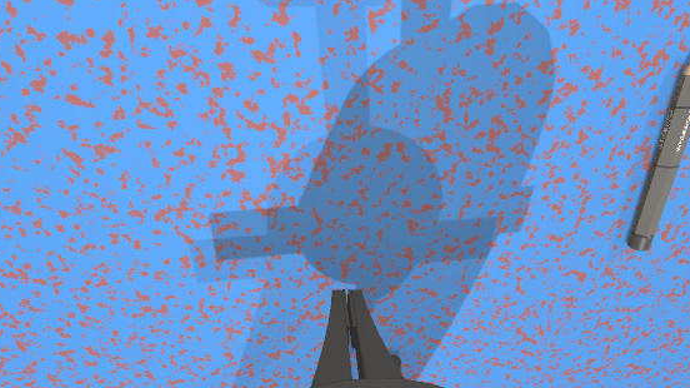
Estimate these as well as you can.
Measured at the fingertips, my distance to the pencil is 13.9 centimetres.
To grasp pixel column 118, row 287, the jaws have to slide left.
The TCP reaches pixel column 360, row 56 after a tool-frame translation of 0.3 centimetres right, 8.6 centimetres up and 1.7 centimetres forward.
The camera sees pixel column 118, row 287 at a depth of 12.4 centimetres.
